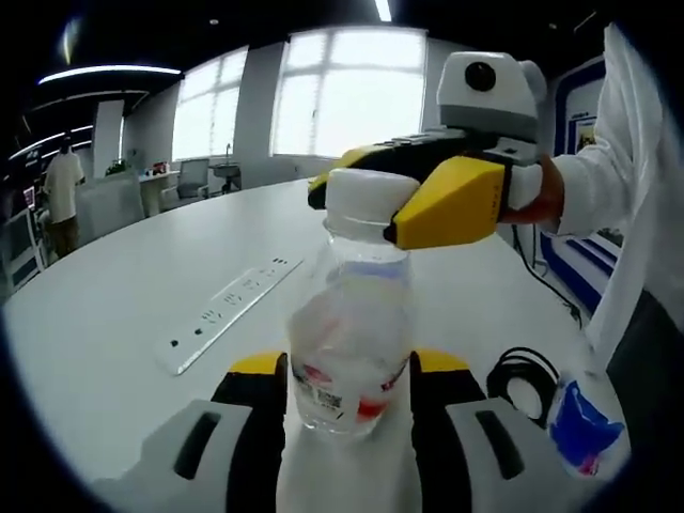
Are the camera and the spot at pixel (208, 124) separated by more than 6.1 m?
no
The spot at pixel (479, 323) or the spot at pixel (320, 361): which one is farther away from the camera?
the spot at pixel (479, 323)
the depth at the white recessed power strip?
0.246 m
